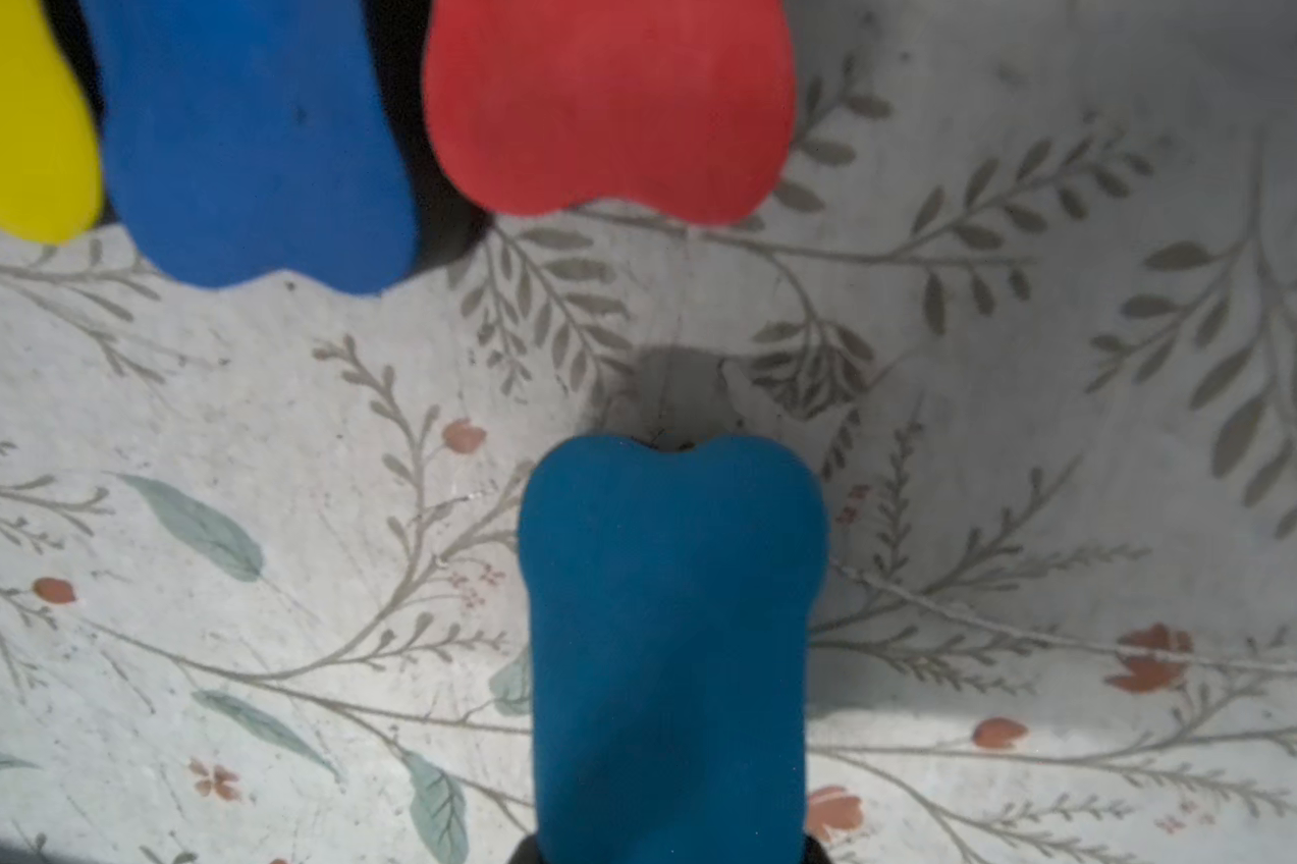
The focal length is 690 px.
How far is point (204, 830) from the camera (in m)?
0.15
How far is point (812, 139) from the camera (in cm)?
8.6
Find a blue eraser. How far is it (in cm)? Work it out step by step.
Pixel: (703, 744)
Opposite edges: (534, 739), (804, 754)
Size in pixels = √((804 − 534)² + (754 − 739)²) = 270 px
Actual size ≈ 3.3 cm
Depth = focal length × actual size / size in pixels = 690 × 3.3 / 270 = 8.4 cm
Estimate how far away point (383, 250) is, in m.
0.07
